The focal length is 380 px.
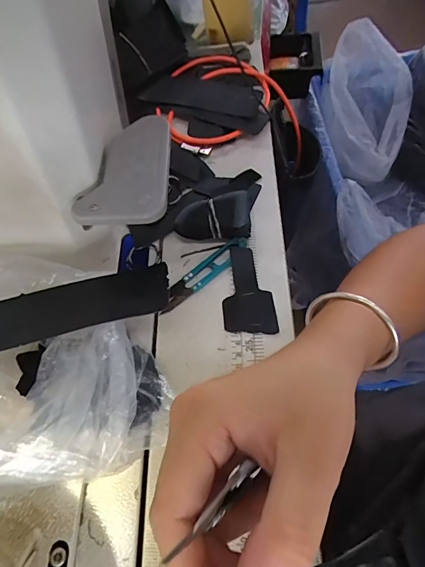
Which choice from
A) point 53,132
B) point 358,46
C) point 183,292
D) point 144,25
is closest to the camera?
point 53,132

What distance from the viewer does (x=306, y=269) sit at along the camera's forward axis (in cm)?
74.5

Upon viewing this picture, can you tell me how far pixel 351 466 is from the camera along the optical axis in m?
0.411

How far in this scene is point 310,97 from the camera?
69.0 centimetres

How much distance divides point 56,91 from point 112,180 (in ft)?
0.257

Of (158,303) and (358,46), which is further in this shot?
(358,46)

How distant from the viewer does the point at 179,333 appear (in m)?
0.329

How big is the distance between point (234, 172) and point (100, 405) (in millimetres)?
276

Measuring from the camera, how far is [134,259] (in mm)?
367

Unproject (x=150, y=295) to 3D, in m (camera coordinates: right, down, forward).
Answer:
(-0.048, 0.009, 0.295)

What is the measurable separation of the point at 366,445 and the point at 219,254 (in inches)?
10.49

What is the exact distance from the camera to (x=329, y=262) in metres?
0.665

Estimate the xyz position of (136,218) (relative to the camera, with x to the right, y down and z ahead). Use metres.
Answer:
(-0.056, -0.047, 0.278)

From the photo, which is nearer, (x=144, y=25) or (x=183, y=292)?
(x=183, y=292)

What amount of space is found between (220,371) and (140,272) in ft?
0.346

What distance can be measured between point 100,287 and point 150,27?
430 millimetres

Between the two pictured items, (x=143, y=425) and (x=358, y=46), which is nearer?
(x=143, y=425)

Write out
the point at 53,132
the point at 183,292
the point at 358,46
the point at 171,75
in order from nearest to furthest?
the point at 53,132
the point at 183,292
the point at 171,75
the point at 358,46

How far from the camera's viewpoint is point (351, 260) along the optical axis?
0.517m

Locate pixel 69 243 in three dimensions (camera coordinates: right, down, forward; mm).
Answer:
(-119, -33, 319)

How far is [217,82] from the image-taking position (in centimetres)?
46.6

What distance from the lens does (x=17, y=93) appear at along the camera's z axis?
8.28 inches

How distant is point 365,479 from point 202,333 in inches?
9.67
